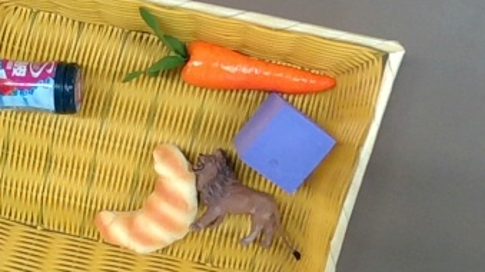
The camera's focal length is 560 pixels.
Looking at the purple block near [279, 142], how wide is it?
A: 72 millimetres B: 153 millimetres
A
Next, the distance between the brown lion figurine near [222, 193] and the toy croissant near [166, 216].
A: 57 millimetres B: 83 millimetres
A
